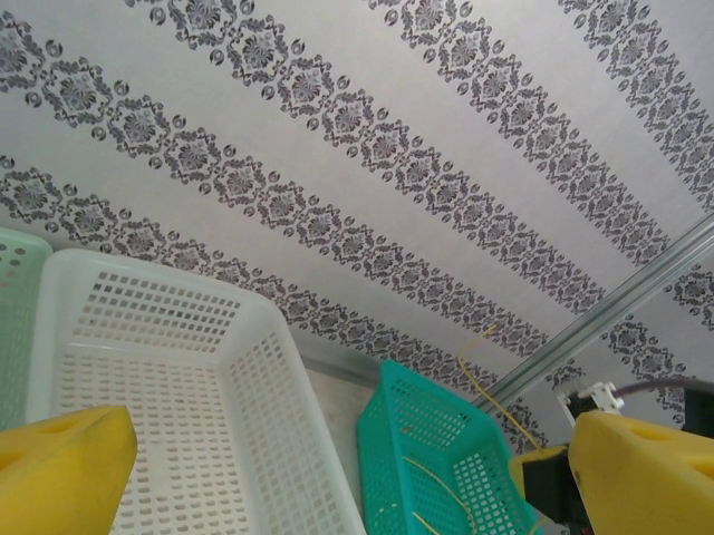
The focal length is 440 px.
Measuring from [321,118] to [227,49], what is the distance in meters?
0.120

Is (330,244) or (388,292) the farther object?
(388,292)

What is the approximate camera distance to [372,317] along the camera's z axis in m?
0.715

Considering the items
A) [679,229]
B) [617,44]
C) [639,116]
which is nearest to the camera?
[617,44]

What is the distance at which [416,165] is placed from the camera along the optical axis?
1.835ft

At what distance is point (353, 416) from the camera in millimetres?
676

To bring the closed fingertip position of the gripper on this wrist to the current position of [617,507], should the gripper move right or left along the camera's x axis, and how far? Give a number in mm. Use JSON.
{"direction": "right", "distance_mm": 48}

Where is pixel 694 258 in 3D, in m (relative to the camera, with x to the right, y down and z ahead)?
(0.594, -0.023, 0.747)

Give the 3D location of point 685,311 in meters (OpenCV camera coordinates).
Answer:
(0.569, 0.068, 0.735)

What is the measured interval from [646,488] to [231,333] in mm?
520

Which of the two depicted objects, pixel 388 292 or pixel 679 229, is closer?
pixel 388 292

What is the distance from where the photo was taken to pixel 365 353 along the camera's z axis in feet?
2.520

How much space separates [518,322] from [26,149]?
776mm

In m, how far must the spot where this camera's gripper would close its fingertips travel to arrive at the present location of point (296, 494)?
0.393

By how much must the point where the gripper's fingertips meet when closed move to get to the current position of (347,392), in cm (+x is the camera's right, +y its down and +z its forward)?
(-0.4, 16.3, 61.7)

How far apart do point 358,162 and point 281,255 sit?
164 millimetres

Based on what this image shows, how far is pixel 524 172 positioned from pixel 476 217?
8.9 centimetres

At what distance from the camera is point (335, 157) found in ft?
1.730

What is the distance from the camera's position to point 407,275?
67.6cm

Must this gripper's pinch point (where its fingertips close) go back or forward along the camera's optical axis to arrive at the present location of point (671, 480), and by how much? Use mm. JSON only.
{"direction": "back", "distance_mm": 27}

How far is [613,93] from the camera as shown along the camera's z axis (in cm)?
55.7

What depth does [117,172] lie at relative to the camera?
0.478 m

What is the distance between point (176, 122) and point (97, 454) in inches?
17.49

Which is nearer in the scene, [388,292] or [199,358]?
[199,358]

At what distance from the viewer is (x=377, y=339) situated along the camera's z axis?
0.752 metres

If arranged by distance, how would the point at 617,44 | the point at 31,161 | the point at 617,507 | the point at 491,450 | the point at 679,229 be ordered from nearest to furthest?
the point at 617,507 → the point at 31,161 → the point at 617,44 → the point at 491,450 → the point at 679,229

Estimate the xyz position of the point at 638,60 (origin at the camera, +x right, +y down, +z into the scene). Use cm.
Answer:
(35.8, -26.1, 53.7)
